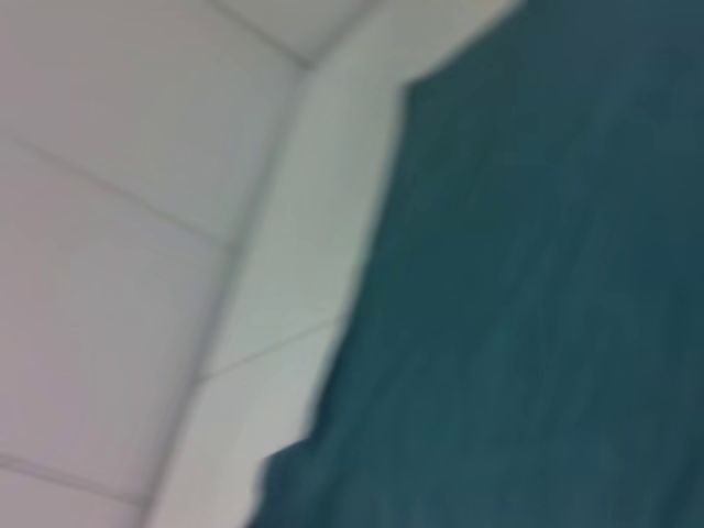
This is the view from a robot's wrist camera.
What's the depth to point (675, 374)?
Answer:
337 millimeters
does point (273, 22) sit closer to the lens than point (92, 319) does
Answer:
no
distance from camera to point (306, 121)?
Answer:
1165 millimeters
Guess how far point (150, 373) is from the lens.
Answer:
923 millimeters
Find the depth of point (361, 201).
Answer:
831 millimeters
